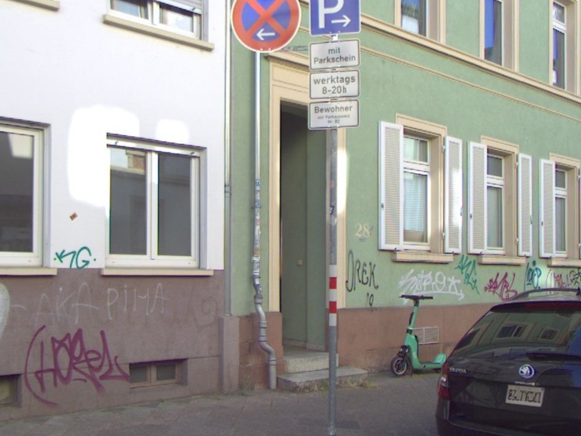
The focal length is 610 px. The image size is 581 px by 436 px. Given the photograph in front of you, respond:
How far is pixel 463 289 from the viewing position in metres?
11.2

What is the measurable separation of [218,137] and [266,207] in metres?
1.13

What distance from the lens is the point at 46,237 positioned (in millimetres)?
5919

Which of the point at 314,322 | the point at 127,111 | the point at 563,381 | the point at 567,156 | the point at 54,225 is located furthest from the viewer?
the point at 567,156

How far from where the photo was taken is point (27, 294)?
573 cm

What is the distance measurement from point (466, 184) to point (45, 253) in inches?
304

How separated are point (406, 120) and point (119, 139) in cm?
516

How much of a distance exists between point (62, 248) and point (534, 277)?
9.98 m

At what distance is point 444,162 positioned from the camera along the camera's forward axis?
35.6 ft

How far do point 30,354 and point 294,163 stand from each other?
17.3ft

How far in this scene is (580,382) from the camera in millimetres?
3867

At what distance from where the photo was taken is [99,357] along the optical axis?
624cm

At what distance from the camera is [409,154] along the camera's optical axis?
1074 cm

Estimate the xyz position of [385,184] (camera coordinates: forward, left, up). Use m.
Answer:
(9.74, -1.39, 0.48)

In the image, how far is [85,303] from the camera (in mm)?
6224

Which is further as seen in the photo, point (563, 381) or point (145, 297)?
point (145, 297)

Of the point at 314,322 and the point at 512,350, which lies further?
the point at 314,322

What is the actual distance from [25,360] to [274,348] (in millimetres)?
3303

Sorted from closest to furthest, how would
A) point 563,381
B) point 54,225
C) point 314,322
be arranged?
1. point 563,381
2. point 54,225
3. point 314,322

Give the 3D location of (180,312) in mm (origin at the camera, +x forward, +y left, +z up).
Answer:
(7011, 1286, -1060)

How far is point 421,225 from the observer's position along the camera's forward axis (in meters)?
10.8

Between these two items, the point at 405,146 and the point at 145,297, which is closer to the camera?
the point at 145,297

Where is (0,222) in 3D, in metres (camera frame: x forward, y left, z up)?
(9.62, 4.82, -0.06)
